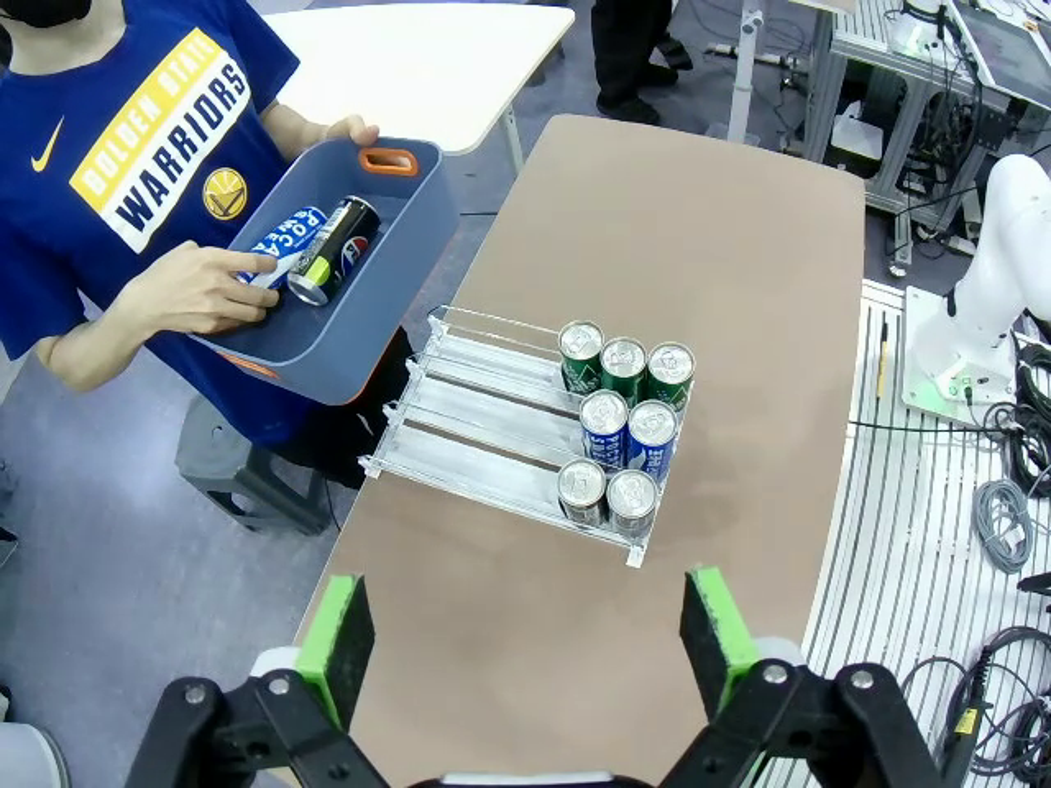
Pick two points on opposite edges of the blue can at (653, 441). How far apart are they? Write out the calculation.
True size ≈ 4.6 cm
Endpoints: (629, 441), (674, 441)
Size in pixels = 674 − 629 = 45 px
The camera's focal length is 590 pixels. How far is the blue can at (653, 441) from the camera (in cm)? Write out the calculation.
Depth = focal length × true size ÷ size in pixels = 590 × 4.6 ÷ 45 = 60.3 cm
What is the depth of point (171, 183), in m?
0.54
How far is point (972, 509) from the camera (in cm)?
75.1
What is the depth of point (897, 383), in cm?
86.9
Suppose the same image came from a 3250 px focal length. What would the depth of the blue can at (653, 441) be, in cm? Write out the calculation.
Depth = focal length × true size ÷ size in pixels = 3250 × 4.6 ÷ 45 = 332.2 cm
